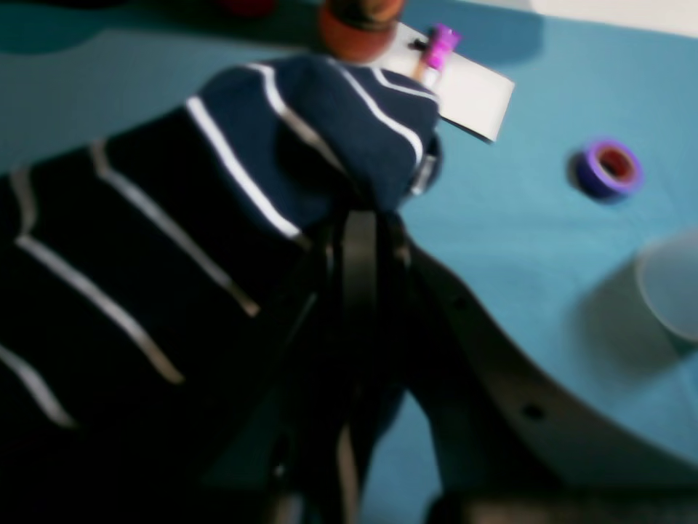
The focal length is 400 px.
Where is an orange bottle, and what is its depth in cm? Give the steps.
Pixel: (358, 20)
Opposite edges: (321, 31), (395, 31)
Size in pixels = 395 - 321 = 74 px
Physical size: about 5.7 cm
Distance = focal length * physical size / size in pixels = 400 * 5.7 / 74 = 30.8 cm
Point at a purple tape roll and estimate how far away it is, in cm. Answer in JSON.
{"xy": [609, 173], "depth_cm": 33.1}
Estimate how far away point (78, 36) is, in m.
0.26
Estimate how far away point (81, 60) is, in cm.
25.4
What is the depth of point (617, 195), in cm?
32.3
